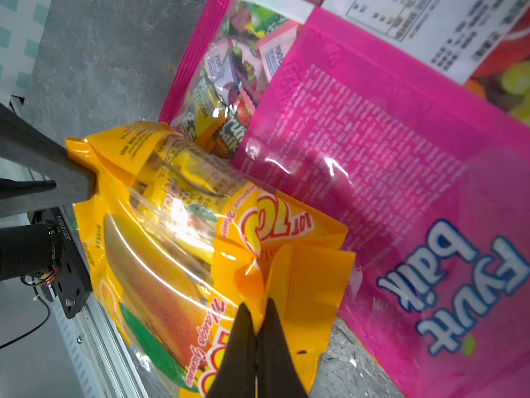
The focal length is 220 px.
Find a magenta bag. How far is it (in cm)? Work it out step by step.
Location: (451, 188)
Opposite edges: (364, 345), (484, 101)
Apparent size = √((484 - 364)² + (345 - 101)²) = 272 px
True size ≈ 12.0 cm
Distance from the camera = focal length · true size / apparent size = 220 · 12.0 / 272 = 9.7 cm
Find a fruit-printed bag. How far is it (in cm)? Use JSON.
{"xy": [192, 239], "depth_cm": 9.9}
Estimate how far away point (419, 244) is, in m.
0.10
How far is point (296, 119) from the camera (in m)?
0.11
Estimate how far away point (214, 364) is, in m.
0.10
